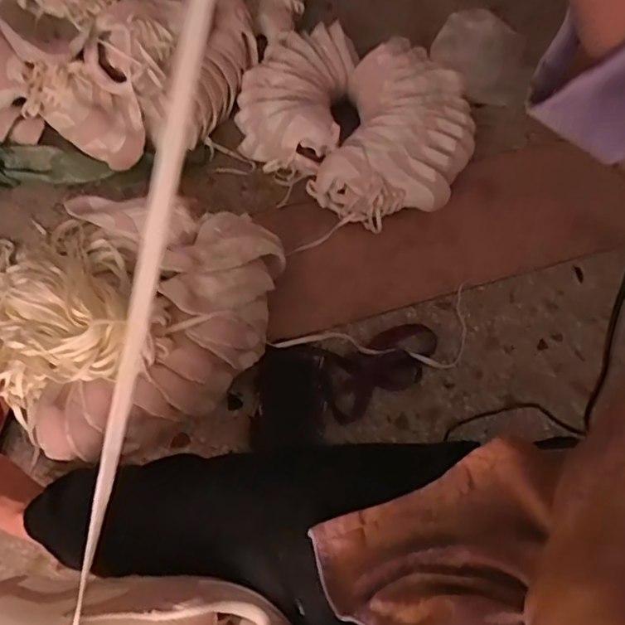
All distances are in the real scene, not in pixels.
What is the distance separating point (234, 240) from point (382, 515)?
609 mm

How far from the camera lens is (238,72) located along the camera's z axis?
128.4cm

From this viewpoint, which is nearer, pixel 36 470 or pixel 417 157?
pixel 36 470

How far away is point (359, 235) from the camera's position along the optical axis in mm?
1132

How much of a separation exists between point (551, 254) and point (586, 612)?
3.477 feet

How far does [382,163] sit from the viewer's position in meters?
1.075

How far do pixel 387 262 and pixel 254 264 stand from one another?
323 mm

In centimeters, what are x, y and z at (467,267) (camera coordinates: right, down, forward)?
(31.5, -9.2, 118.2)

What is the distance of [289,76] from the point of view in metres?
1.206

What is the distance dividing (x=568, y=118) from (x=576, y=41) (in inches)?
2.28

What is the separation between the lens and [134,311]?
0.838 feet

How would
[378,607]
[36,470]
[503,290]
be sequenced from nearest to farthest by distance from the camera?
[378,607] → [36,470] → [503,290]

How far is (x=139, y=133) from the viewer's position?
1119 millimetres

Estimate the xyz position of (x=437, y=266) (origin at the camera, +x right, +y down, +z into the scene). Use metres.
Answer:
(0.251, -0.093, 1.167)

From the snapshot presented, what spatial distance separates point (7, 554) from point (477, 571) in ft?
2.377

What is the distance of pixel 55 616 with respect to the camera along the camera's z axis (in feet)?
1.342

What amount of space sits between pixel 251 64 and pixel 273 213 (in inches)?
15.78

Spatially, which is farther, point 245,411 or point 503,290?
point 503,290

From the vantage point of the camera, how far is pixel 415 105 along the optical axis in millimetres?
1188

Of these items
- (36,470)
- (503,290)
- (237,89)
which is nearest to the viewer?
(36,470)

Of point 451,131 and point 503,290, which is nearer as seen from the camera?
point 503,290

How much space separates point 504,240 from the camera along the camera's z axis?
45.67 inches

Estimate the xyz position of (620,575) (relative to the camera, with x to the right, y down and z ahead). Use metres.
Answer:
(0.107, 0.091, 0.201)
